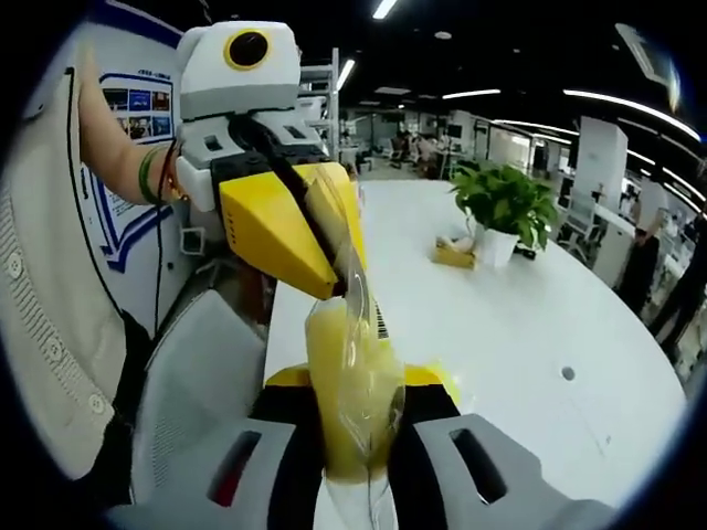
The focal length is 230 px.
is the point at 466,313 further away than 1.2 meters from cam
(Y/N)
N

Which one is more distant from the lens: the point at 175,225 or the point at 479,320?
the point at 175,225

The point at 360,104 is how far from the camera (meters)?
5.25 meters

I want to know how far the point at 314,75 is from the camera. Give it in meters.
1.71 meters

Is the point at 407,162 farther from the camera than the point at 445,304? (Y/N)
Y

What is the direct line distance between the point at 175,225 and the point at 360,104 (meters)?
5.62 meters

